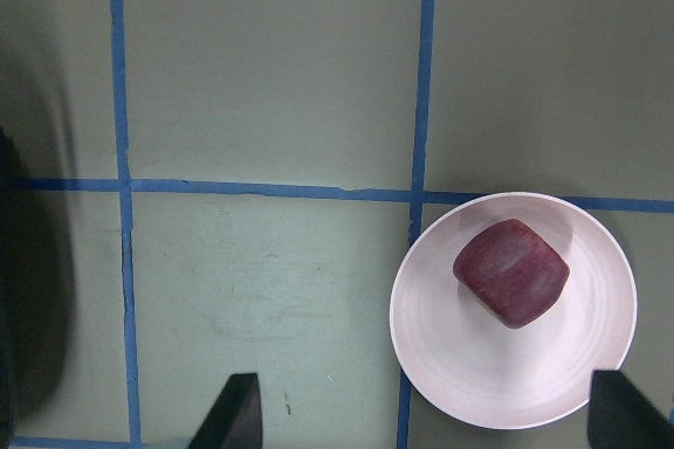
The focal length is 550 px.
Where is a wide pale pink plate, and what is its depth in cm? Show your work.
Position in the image: (487, 373)
Edge pixels: (425, 397), (599, 223)
Span in the image = √((599 - 425)² + (397 - 223)²) = 246 px
Real span ≈ 19.7 cm
Depth = focal length · real span / span in the image = 550 · 19.7 / 246 = 44.0 cm
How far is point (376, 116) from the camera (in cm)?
43.8
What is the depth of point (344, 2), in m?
0.42
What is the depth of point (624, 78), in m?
0.43
